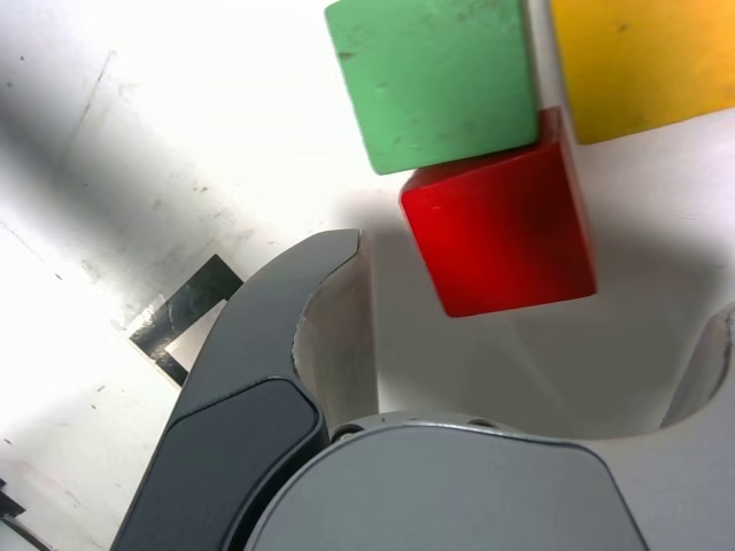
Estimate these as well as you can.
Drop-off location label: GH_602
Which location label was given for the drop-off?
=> GH_602
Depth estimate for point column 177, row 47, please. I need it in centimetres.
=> About 15.8 cm
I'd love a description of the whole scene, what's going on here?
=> A grey gripper with curved fingers is seen from above a white surface marked with scuffs and specks. Green, red and yellow blocks sit close together near the top, with the red one between the fingers' reach. Some black markings are visible on the surface to the left.
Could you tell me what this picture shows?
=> It shows a grey gripper reaching toward a few colourful blocks on a scuffed white surface.
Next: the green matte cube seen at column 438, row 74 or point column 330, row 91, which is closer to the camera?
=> The green matte cube seen at column 438, row 74
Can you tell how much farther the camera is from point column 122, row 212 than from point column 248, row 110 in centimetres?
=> About 5.0 cm
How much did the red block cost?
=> The photo can't tell me that.
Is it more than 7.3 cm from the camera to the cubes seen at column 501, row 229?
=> Yep
